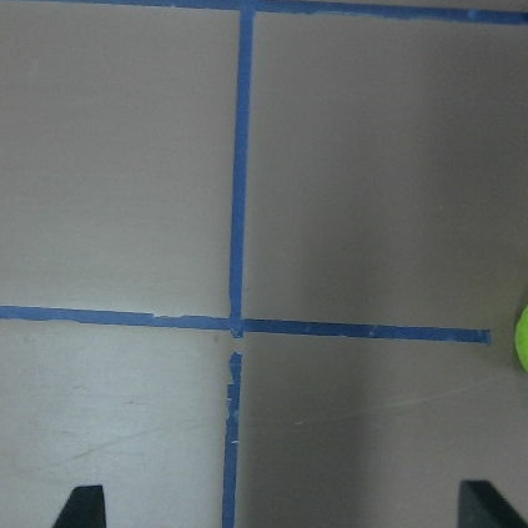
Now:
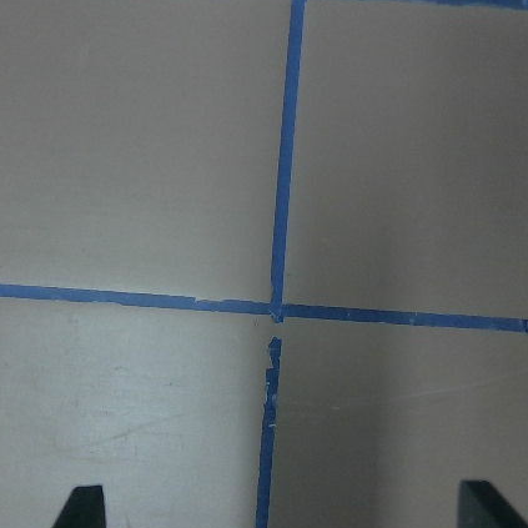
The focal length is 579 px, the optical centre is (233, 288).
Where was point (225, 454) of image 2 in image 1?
[187, 472]
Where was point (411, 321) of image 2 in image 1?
[370, 333]
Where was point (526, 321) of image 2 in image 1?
[485, 332]
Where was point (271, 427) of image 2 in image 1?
[234, 444]
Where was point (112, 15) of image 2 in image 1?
[64, 32]
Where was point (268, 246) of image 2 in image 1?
[226, 261]
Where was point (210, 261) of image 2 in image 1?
[168, 277]
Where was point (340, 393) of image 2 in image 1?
[301, 408]
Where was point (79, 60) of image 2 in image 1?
[31, 77]
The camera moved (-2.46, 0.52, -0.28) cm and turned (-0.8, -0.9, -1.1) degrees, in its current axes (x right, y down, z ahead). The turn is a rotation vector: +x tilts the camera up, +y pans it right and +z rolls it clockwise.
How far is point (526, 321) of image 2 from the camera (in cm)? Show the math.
Same point in image 1: (485, 332)
Lens distortion: small
Corrected for the turn = (485, 332) rotated by (0.8, 0.9, 1.1) degrees = (495, 329)
Shift in x = 495 - 526 = -31 px
Pixels from centre = 495 - 233 = 262 px
Depth = (focal length * move right - pixels from centre * move ahead) / shift = (579 * (-2.46) - 262 * (-0.28)) / (-31) = (-1424.34 - (-73.36)) / (-31) = -1350.98 / (-31) = 43.6 cm
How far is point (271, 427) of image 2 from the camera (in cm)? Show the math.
Same point in image 1: (234, 444)
Lens distortion: small
Corrected for the turn = (234, 444) rotated by (0.8, 0.9, 1.1) degrees = (240, 435)
Shift in x = 240 - 271 = -31 px
Pixels from centre = 240 - 233 = 7 px
Depth = (focal length * move right - pixels from centre * move ahead) / shift = (579 * (-2.46) - 7 * (-0.28)) / (-31) = (-1424.34 - (-1.96)) / (-31) = -1422.38 / (-31) = 45.9 cm
